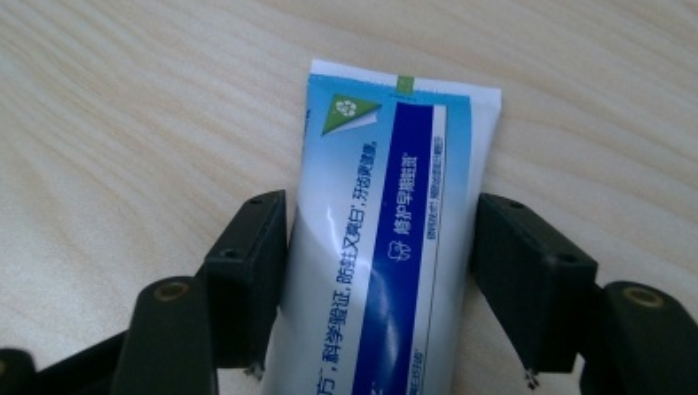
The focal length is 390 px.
- What's the difference between how far the spot at (661, 211) is and how far the spot at (406, 158) is from the camera? Tell me briefly.
- That's about 2.5 centimeters.
